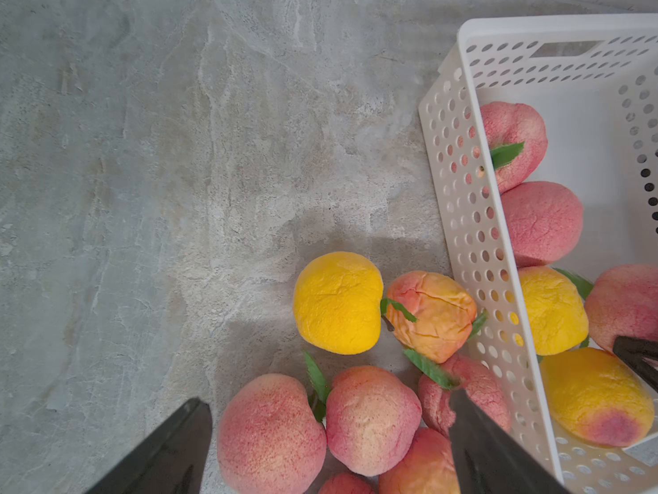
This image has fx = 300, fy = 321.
With x increasing rightward, is the step dx from the image centre to the white perforated basket at (x=564, y=23) positive?
=> yes
In an upside-down mirrored copy of this picture, flipped only top to bottom, which half holds the part of the white perforated basket at (x=564, y=23): left or right?
=> right
